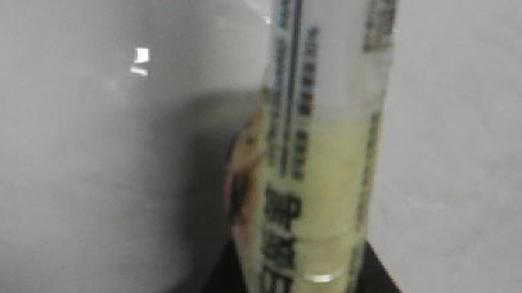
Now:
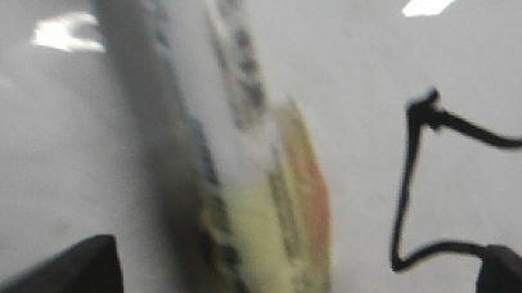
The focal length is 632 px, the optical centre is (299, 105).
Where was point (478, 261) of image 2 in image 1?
out of view
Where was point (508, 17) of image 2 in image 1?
out of view
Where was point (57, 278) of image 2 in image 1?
on the gripper
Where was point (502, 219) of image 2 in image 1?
out of view
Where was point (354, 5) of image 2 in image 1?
out of view
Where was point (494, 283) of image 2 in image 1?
on the gripper
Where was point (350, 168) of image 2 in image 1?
out of view
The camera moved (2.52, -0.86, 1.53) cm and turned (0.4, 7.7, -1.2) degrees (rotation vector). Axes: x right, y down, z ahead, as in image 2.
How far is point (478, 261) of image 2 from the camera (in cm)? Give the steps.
Match in image 1: out of view, so can't triangulate
Depth ≈ 16.4 cm
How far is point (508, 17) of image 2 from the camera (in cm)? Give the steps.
Match in image 1: out of view, so can't triangulate
Depth ≈ 14.5 cm
